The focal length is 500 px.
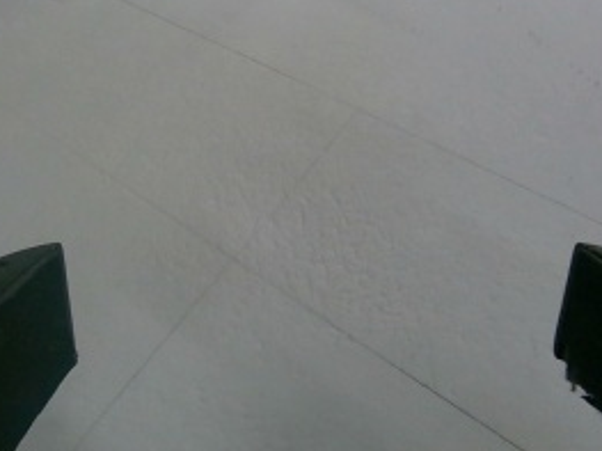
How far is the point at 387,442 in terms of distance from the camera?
0.16 meters

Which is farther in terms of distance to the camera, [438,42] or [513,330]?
[438,42]

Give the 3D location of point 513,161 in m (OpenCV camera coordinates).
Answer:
(0.088, -0.027, 0.213)

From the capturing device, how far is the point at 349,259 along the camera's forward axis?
0.631 feet

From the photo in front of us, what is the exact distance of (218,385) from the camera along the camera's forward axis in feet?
0.56

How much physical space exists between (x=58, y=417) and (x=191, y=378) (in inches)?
1.89

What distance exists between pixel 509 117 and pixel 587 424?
127 millimetres

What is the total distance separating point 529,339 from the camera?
0.17 m

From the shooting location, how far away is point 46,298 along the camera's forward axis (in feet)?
0.27

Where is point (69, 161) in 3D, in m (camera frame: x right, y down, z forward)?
(-0.106, -0.029, 0.221)

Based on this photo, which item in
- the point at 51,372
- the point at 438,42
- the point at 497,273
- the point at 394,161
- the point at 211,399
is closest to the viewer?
the point at 51,372

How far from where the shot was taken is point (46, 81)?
0.25 metres

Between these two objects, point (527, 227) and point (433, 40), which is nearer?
point (527, 227)

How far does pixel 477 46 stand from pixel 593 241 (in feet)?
0.36

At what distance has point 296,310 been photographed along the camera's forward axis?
183 millimetres

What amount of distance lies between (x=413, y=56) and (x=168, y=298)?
0.534 ft

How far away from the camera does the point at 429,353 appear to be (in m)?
0.17

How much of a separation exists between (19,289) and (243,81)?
18.7cm

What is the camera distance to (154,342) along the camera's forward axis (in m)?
0.18

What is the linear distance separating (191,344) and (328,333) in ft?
0.16

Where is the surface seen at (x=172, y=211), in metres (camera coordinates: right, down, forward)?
(-0.054, -0.006, 0.205)

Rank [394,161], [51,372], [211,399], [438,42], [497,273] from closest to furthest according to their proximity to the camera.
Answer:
[51,372], [211,399], [497,273], [394,161], [438,42]

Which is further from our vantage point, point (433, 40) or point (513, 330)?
point (433, 40)
